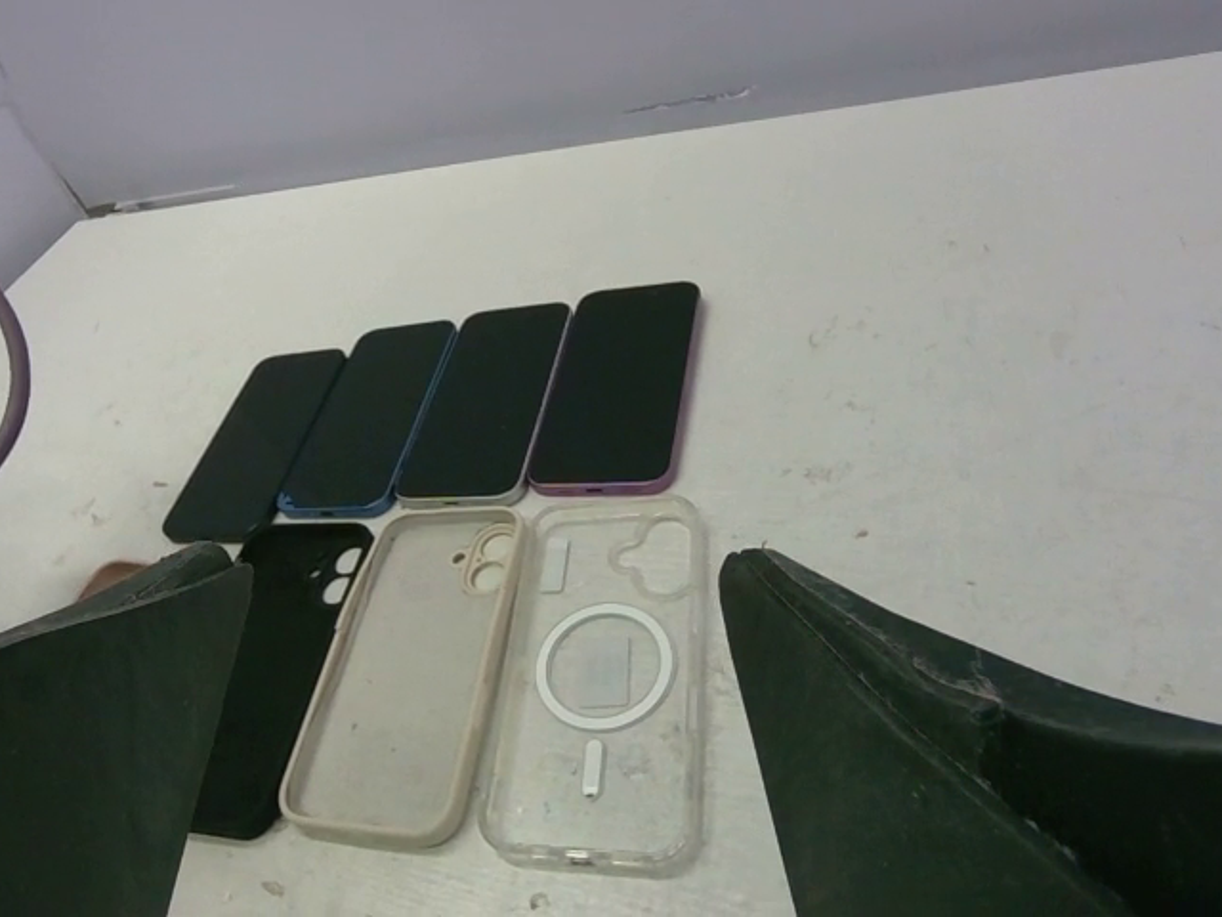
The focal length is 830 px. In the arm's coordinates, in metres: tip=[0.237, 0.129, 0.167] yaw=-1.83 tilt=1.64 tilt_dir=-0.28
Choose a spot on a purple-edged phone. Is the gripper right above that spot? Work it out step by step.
Purple-edged phone: at (611, 419)
Where the gripper would land: (656, 870)
Error right in the image ≈ 0.007 m, after correcting for the viewing angle (in raw pixels, the point is left of the landing spot)
Error up in the image ≈ 0.208 m
Image right, in the arm's axes = (cos(yaw), sin(yaw)) = (cos(-1.83), sin(-1.83)) = (-0.256, -0.967)
Image up, in the arm's axes = (-sin(yaw), cos(yaw)) = (0.967, -0.256)
Move = error right * image right + error up * image up = 0.007 * (-0.256, -0.967) + 0.208 * (0.967, -0.256) = (0.199, -0.060) m
New position = tip + move = (0.237, 0.129) + (0.199, -0.060) = (0.436, 0.069) m
Length of the move = sqrt(0.199^2 + (-0.060)^2) = 0.208 m
Lined up (within 0.02 m)? 0.208 >= 0.02, so no
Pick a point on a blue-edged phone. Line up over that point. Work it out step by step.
Blue-edged phone: at (348, 467)
Where the gripper would land: (656, 870)
Error right in the image ≈ -0.137 m
Error up in the image ≈ 0.219 m
Image right, in the arm's axes = (cos(yaw), sin(yaw)) = (cos(-1.83), sin(-1.83)) = (-0.256, -0.967)
Image up, in the arm's axes = (-sin(yaw), cos(yaw)) = (0.967, -0.256)
Move = error right * image right + error up * image up = -0.137 * (-0.256, -0.967) + 0.219 * (0.967, -0.256) = (0.247, 0.076) m
New position = tip + move = (0.237, 0.129) + (0.247, 0.076) = (0.484, 0.205) m
Length of the move = sqrt(0.247^2 + 0.076^2) = 0.258 m
Lined up before moving (within 0.02 m)? 0.258 >= 0.02, so no
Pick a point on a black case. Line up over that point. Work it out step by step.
Black case: at (291, 553)
Where the gripper would land: (656, 870)
Error right in the image ≈ -0.163 m
Error up in the image ≈ 0.169 m
Image right, in the arm's axes = (cos(yaw), sin(yaw)) = (cos(-1.83), sin(-1.83)) = (-0.256, -0.967)
Image up, in the arm's axes = (-sin(yaw), cos(yaw)) = (0.967, -0.256)
Move = error right * image right + error up * image up = -0.163 * (-0.256, -0.967) + 0.169 * (0.967, -0.256) = (0.205, 0.114) m
New position = tip + move = (0.237, 0.129) + (0.205, 0.114) = (0.442, 0.243) m
Length of the move = sqrt(0.205^2 + 0.114^2) = 0.235 m
Lined up before moving (within 0.02 m)? 0.235 >= 0.02, so no
